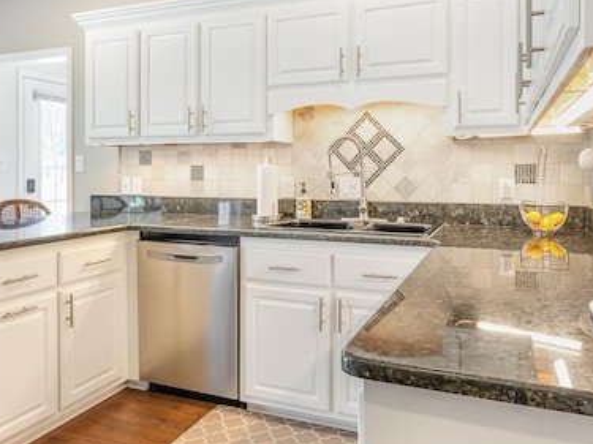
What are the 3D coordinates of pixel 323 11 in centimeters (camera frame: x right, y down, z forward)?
(14, -108, 250)

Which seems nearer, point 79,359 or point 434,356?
point 434,356

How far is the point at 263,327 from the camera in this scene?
7.86 ft

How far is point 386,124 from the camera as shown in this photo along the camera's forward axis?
2.75 metres

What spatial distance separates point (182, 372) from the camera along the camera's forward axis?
2586mm

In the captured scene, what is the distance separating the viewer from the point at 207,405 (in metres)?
2.56

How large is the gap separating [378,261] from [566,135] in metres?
1.21

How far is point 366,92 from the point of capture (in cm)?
245

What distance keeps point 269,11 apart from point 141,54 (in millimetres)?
863

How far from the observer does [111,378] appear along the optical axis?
2601mm

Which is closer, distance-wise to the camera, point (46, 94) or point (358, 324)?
point (358, 324)

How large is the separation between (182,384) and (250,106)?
1.50 m

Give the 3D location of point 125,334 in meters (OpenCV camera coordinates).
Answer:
(-0.90, 0.59, 2.69)

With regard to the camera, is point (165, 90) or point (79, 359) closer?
point (79, 359)

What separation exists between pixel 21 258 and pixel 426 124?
80.7 inches

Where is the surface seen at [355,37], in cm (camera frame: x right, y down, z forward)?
(30, -93, 245)

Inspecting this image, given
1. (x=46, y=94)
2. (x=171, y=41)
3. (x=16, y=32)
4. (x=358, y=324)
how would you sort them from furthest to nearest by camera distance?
1. (x=46, y=94)
2. (x=16, y=32)
3. (x=171, y=41)
4. (x=358, y=324)

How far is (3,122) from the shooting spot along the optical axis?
433 centimetres

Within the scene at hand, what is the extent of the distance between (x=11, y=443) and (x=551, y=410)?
2.19 metres

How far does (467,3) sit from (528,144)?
780mm

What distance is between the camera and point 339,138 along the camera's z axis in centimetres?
285

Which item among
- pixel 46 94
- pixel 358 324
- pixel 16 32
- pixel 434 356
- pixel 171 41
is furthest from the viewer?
pixel 46 94

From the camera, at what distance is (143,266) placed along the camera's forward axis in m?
2.65
